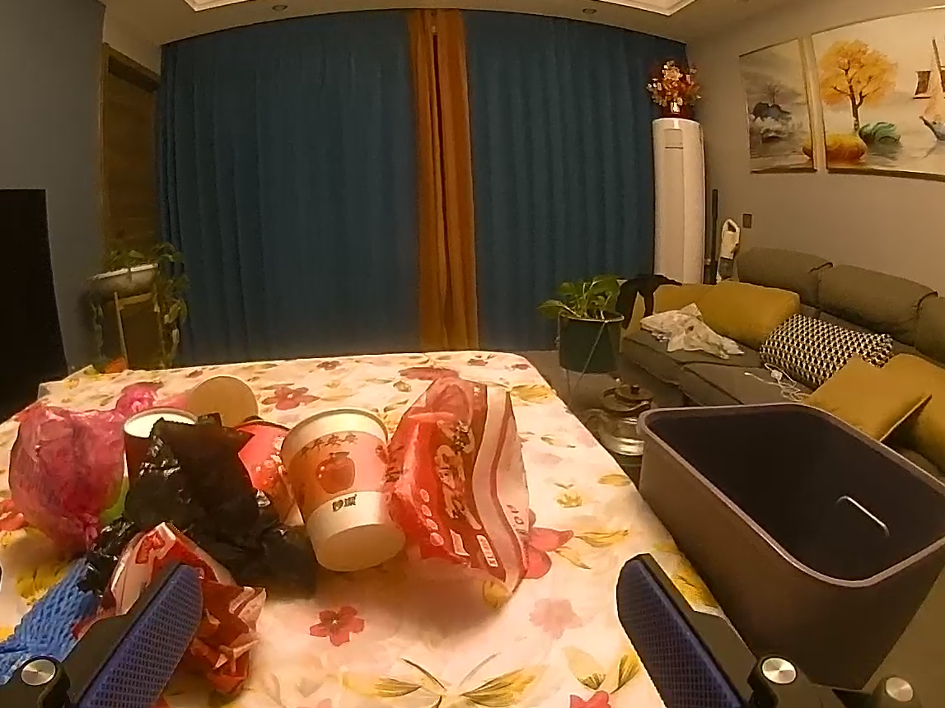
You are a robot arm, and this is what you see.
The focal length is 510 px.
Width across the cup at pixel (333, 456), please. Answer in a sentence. A gripper closing on the cup at pixel (333, 456) needs an opening of about 5.3 centimetres.
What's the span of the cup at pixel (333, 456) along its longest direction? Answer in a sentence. Taking its longest dimension, the cup at pixel (333, 456) measures about 9.7 centimetres.
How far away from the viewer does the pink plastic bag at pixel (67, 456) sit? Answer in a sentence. The pink plastic bag at pixel (67, 456) has a depth from the camera of 28.4 centimetres.
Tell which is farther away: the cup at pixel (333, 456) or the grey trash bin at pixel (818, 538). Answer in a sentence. As for the cup at pixel (333, 456) and the grey trash bin at pixel (818, 538), the farther away is the grey trash bin.
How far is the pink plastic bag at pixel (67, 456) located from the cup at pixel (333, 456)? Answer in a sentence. Measured point to point, the pink plastic bag at pixel (67, 456) and the cup at pixel (333, 456) are 18.2 centimetres apart.
